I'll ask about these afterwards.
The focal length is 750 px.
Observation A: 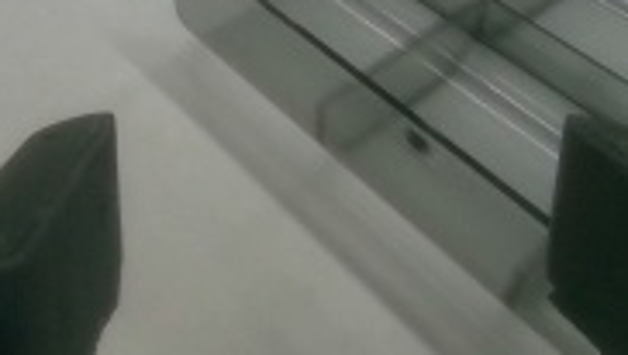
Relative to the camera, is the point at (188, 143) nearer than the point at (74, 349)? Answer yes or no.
No
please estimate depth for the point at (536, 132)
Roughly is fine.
It's 8 in away.
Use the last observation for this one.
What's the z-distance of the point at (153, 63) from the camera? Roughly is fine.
Depth: 9 in.
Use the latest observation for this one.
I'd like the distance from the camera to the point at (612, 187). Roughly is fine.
Looks like 3 in.
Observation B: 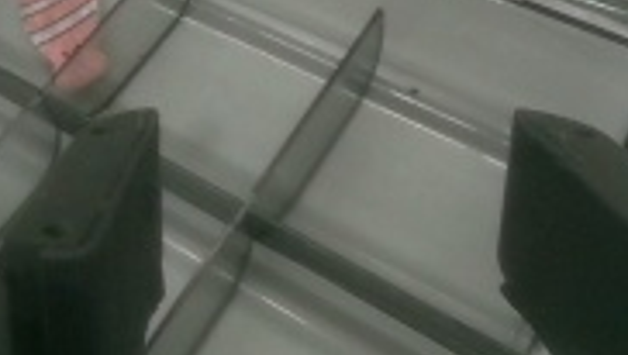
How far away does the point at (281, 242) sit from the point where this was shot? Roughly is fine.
Around 7 in.
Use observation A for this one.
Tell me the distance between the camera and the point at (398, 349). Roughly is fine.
Around 7 in.
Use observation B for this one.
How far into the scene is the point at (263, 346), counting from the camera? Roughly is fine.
Maybe 7 in.
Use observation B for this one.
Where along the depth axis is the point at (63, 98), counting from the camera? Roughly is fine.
The camera is 7 in from the point at (63, 98).
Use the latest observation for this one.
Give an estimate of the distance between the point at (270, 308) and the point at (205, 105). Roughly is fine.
I'd say 2 in.
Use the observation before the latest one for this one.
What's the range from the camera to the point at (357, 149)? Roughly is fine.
It's 7 in away.
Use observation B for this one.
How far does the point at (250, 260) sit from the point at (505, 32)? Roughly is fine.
Estimated: 3 in.
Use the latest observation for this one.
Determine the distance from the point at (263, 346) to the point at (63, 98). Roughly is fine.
Approximately 3 in.
